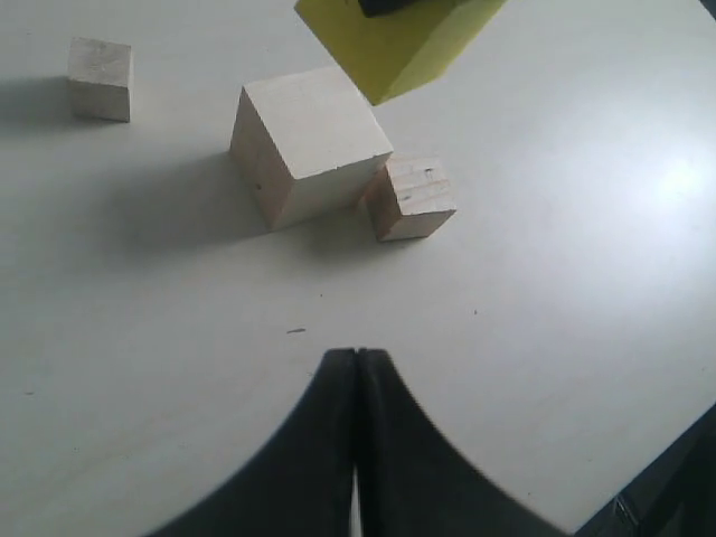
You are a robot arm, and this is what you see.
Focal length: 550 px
I'm about to grab the small wood cube located at (x=408, y=198). How wide is it? It measures about 6.8 cm.
the depth at the small wood cube located at (x=408, y=198)? The small wood cube located at (x=408, y=198) sits about 41.0 cm away.
